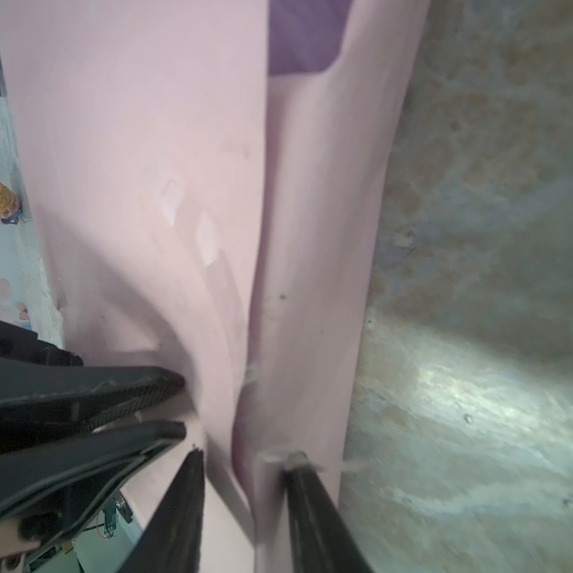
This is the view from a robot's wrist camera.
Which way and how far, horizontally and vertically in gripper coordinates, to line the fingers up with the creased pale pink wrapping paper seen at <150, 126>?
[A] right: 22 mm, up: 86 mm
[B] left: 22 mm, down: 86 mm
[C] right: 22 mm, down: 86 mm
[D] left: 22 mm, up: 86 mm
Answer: D
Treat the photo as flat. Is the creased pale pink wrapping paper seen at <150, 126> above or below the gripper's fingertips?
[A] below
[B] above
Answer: B
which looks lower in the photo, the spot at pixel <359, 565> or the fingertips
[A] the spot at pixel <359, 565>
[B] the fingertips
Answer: A
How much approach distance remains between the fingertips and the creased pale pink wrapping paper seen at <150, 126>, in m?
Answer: 0.013 m.
